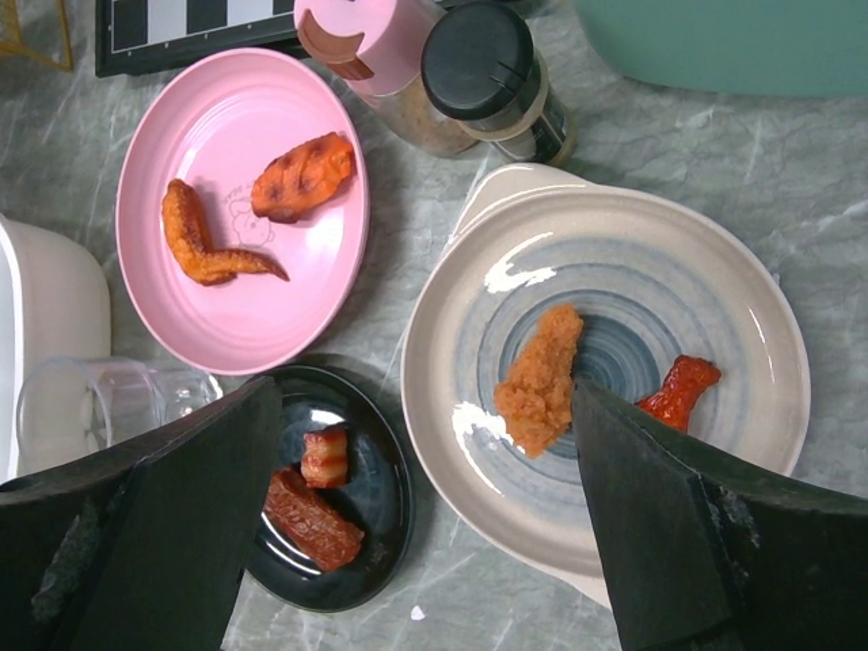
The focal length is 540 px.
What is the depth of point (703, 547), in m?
0.072
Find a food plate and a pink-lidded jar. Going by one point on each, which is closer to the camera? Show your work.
Food plate: at (242, 107), depth ~ 34.4 cm
Pink-lidded jar: at (369, 41), depth ~ 19.6 cm
Comparison: 19.6 < 34.4
Answer: pink-lidded jar
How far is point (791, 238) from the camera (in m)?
0.237
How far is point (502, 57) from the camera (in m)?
0.179
